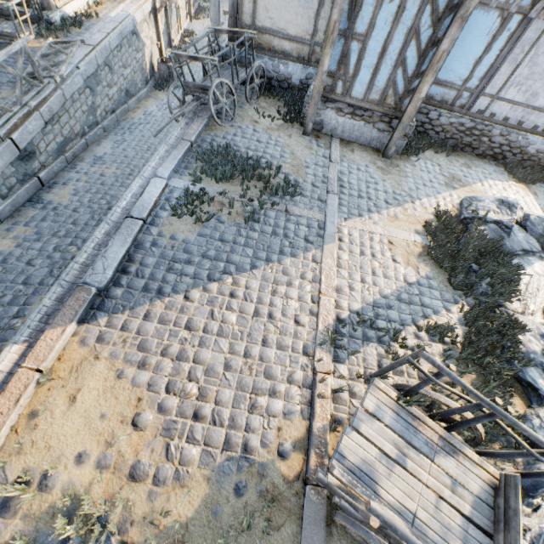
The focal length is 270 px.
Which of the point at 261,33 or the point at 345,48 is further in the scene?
the point at 261,33

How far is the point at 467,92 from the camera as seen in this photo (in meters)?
8.40

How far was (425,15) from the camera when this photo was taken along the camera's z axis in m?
6.30

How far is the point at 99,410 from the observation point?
367 centimetres

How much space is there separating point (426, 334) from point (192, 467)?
4.43 meters

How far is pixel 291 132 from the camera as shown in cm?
859

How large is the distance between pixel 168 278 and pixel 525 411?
6.50 meters

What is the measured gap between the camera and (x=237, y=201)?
6.41 meters

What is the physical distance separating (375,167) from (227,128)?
4576mm

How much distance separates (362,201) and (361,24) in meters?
4.25

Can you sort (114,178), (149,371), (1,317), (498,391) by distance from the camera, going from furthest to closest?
(114,178), (1,317), (498,391), (149,371)

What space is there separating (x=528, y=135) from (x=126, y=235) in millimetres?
12167

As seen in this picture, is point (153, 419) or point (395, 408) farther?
point (153, 419)

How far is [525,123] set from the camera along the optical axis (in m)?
8.64

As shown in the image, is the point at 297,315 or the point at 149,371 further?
the point at 297,315

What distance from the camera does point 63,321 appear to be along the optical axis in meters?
4.10

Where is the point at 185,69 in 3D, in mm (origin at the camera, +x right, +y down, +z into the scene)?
(-5581, -13113, 17594)

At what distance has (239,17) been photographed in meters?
8.63

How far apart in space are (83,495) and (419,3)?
10.7 meters

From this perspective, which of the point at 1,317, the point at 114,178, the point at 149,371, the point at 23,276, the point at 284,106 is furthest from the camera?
the point at 284,106

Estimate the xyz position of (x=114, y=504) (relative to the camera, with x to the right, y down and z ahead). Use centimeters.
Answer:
(-184, 271, 317)

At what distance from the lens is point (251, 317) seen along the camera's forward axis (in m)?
4.77

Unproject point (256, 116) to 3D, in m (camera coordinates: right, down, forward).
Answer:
(-0.51, -5.07, 8.84)
